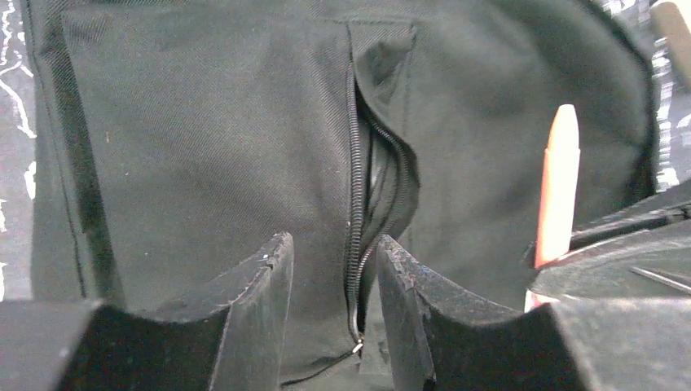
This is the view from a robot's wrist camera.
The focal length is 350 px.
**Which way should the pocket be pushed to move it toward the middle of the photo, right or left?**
right

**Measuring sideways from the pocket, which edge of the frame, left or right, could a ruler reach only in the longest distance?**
right

